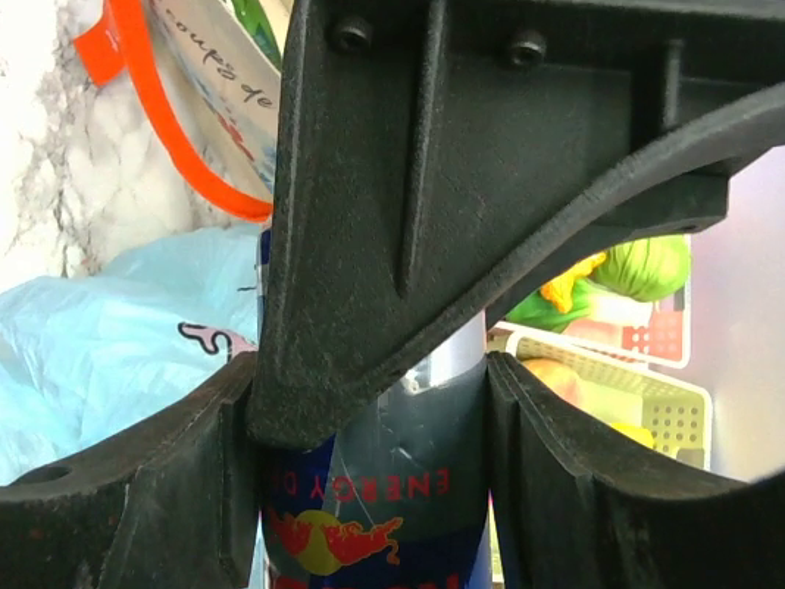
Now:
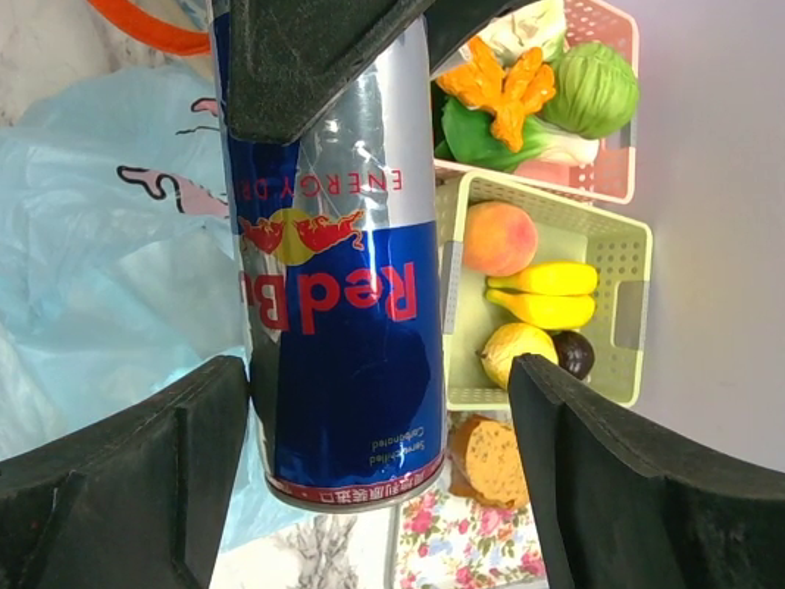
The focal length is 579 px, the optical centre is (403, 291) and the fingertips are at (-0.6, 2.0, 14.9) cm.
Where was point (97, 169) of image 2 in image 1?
[161, 324]
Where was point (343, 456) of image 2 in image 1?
out of view
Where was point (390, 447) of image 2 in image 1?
out of view
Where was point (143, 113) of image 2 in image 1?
[212, 269]
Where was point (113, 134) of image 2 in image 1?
[183, 285]
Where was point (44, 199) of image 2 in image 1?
[110, 349]
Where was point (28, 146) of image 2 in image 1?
[105, 300]
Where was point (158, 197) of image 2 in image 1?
[211, 352]
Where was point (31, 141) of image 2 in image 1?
[109, 295]
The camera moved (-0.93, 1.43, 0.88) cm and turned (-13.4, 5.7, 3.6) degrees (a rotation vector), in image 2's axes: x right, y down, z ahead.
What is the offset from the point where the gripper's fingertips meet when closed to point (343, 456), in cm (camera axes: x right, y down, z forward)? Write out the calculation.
Same point in image 1: out of view, so can't triangulate
Depth by eye: about 13.3 cm
Right of the camera = (x - centre x) * depth / focal length = (343 - 403) * 13.3 / 579 = -1.4 cm
Down from the camera = (y - centre y) * depth / focal length = (456 - 291) * 13.3 / 579 = 3.8 cm
From the fingertips = (right, down, depth) - fingertips = (-1.4, 3.8, 13.3) - (-0.6, 2.0, 14.9) = (-0.8, 1.8, -1.6) cm
If I closed now, would that point be between the fingertips? yes
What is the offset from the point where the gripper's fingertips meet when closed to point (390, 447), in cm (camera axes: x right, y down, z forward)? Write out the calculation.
Same point in image 1: out of view, so can't triangulate
Depth by eye: about 13.5 cm
Right of the camera = (x - centre x) * depth / focal length = (390 - 403) * 13.5 / 579 = -0.3 cm
Down from the camera = (y - centre y) * depth / focal length = (447 - 291) * 13.5 / 579 = 3.6 cm
From the fingertips = (right, down, depth) - fingertips = (-0.3, 3.6, 13.5) - (-0.6, 2.0, 14.9) = (0.3, 1.6, -1.4) cm
If I closed now, would that point be between the fingertips? yes
